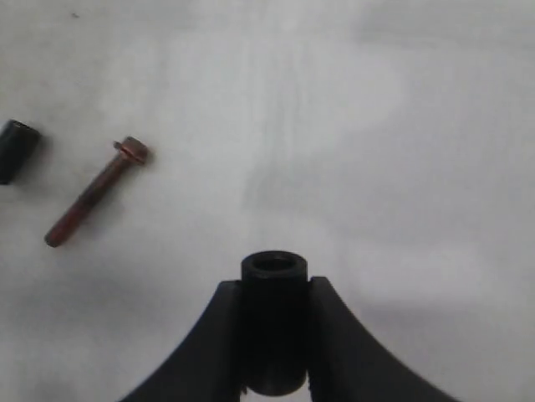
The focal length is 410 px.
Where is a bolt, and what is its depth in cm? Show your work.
Position in the image: (132, 152)
Edge pixels: (44, 237), (140, 142)
Size in the image = sqrt((140 - 44)^2 + (237 - 142)^2) = 135 px
Real size ≈ 7.7 cm
Distance from the camera = focal length * real size / size in the image = 410 * 7.7 / 135 = 23.4 cm
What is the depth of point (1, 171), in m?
0.230
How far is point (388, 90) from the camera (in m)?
0.245
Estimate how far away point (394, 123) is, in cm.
24.3
